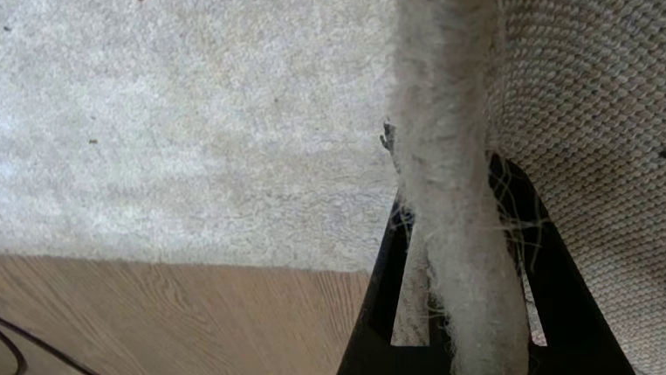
Of the spot at pixel 102,220 and the spot at pixel 58,297, the one sitting further away is the spot at pixel 58,297.
The scene depth at the spot at pixel 202,63 is 32.9 centimetres.
Measured from the camera, the spot at pixel 353,25 is 28.3 centimetres away.
